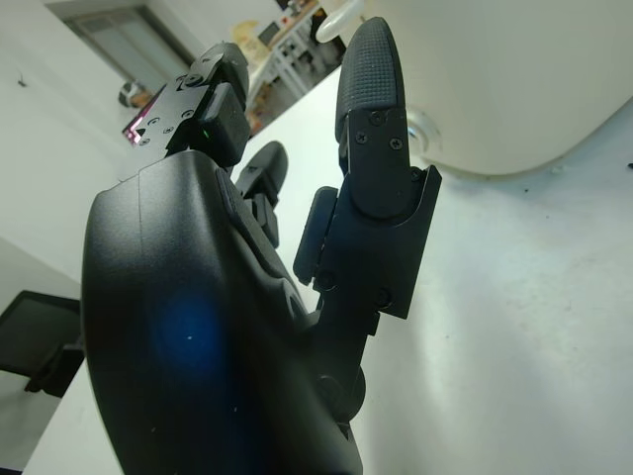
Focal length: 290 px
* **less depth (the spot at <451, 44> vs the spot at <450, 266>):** the spot at <451, 44>
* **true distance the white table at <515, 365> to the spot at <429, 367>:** 3.2 centimetres
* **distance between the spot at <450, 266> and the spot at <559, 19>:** 11.0 centimetres
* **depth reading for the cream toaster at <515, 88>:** 12.1 centimetres
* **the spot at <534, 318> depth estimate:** 11.1 centimetres
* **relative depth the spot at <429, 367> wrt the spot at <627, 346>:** 3.7 centimetres
